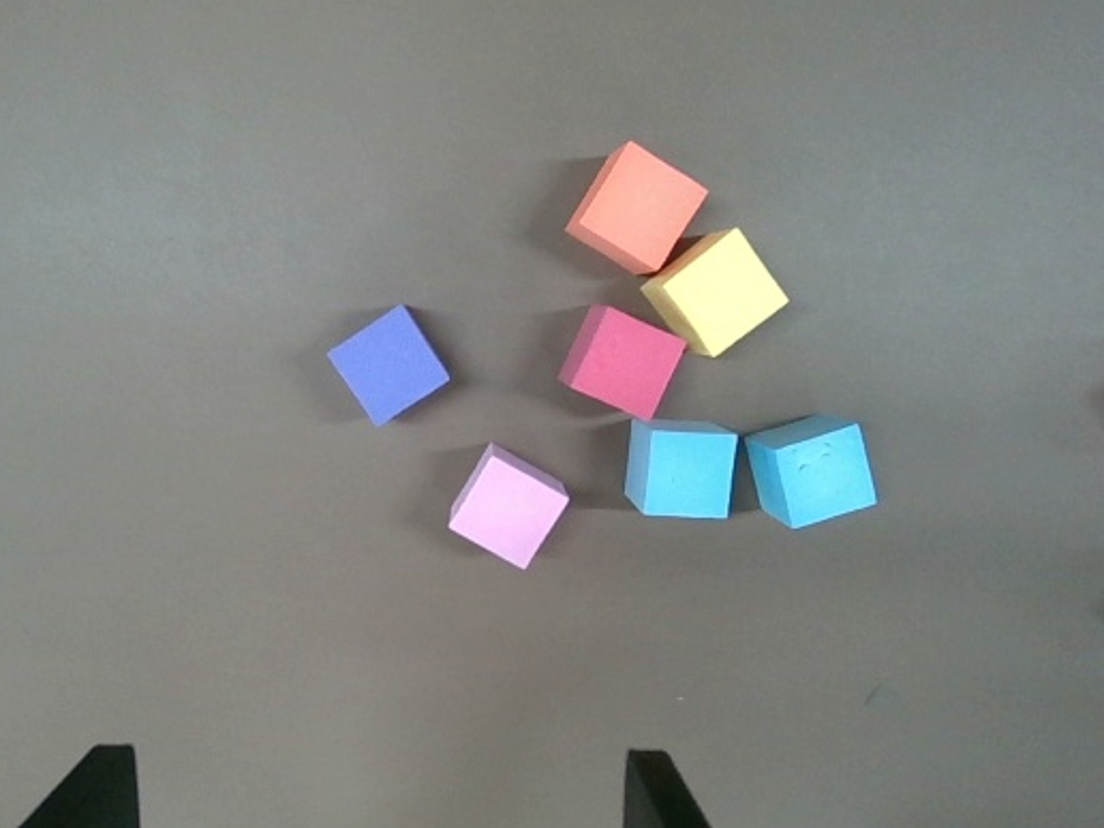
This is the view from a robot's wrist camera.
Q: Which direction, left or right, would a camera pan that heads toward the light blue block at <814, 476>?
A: right
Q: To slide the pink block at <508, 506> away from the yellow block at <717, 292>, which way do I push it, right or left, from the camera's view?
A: left
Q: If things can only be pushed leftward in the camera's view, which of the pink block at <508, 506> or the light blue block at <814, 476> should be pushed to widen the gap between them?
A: the pink block
